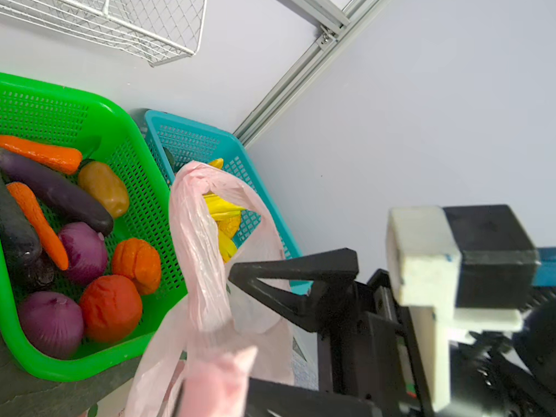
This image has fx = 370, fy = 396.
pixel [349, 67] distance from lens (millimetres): 764
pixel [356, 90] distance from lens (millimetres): 759
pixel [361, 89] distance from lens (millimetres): 753
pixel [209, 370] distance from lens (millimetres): 88
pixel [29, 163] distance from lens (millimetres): 434
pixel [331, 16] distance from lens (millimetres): 681
